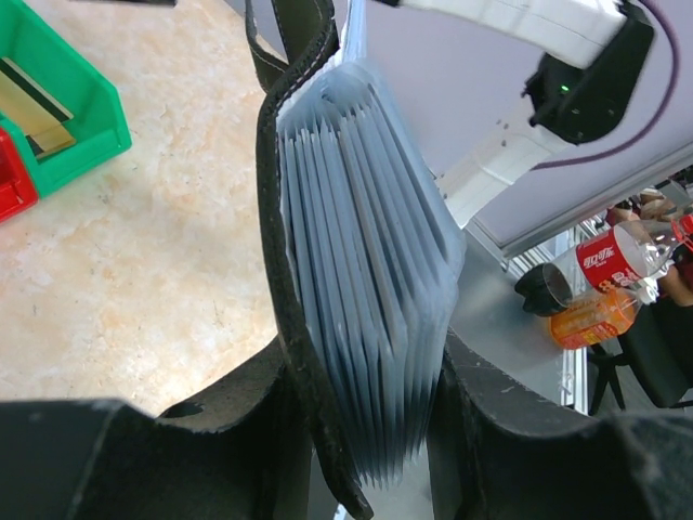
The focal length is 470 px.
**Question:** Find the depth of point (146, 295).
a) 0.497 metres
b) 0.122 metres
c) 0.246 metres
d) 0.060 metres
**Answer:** a)

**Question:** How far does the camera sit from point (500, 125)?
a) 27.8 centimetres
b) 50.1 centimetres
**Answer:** b)

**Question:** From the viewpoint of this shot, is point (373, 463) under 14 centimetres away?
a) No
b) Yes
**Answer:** b)

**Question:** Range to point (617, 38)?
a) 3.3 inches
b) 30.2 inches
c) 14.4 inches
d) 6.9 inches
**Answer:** c)

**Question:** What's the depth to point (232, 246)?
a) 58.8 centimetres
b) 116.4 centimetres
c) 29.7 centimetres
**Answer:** a)

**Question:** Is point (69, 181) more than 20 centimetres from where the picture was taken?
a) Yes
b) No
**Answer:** a)

